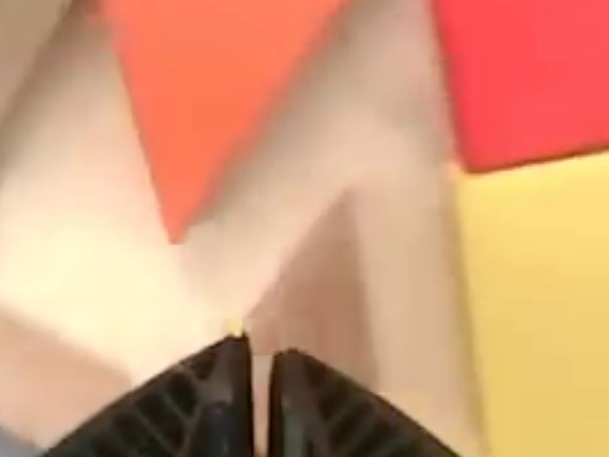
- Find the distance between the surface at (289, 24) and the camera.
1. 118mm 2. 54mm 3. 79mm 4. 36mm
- 1
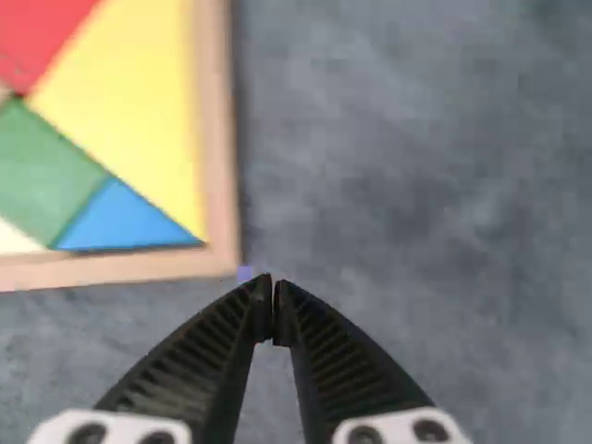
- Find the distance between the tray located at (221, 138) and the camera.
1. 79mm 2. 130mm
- 2
